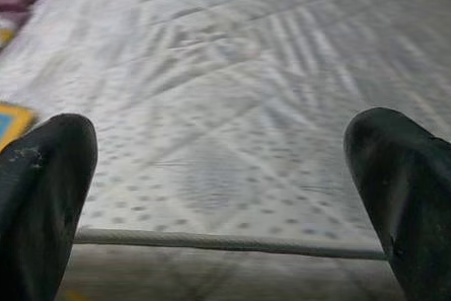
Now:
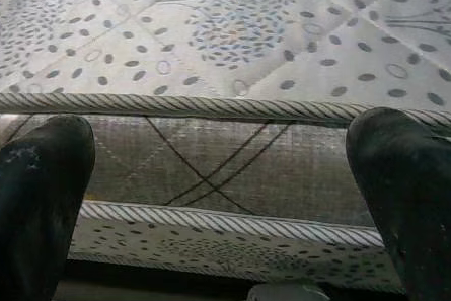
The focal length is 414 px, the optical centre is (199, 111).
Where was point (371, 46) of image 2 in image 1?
[292, 201]
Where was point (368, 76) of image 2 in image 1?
[291, 221]
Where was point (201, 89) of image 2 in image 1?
[188, 227]
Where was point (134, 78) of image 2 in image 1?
[141, 219]
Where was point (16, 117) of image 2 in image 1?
hidden
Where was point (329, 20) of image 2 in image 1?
[265, 184]
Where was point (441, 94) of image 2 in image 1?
[334, 232]
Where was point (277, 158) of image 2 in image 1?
[241, 275]
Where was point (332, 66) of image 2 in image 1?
[270, 214]
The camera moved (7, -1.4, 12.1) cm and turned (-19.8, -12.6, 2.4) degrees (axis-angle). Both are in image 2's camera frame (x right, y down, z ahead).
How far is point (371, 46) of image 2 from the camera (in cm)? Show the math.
Same point in image 1: (292, 201)
Lens distortion: small
Corrected for the turn = (292, 201) rotated by (19.8, 12.6, -2.4) degrees = (394, 51)
Parallax in x = 394 − 371 = 23 px
Pixels from centre = 394 − 199 = 195 px
Depth = (focal length × move right − pixels from centre × move ahead) ÷ parallax = (414 × 7 − 195 × 12.1) ÷ 23 = (2898 − 2359.5) ÷ 23 = 538.5 ÷ 23 = 23.4 cm
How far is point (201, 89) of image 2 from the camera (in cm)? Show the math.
Same point in image 1: (188, 227)
Lens distortion: small
Corrected for the turn = (188, 227) rotated by (19.8, 12.6, -2.4) degrees = (282, 80)
Parallax in x = 282 − 201 = 81 px
Pixels from centre = 282 − 199 = 83 px
Depth = (focal length × move right − pixels from centre × move ahead) ÷ parallax = (414 × 7 − 83 × 12.1) ÷ 81 = (2898 − 1004.3) ÷ 81 = 1893.7 ÷ 81 = 23.4 cm
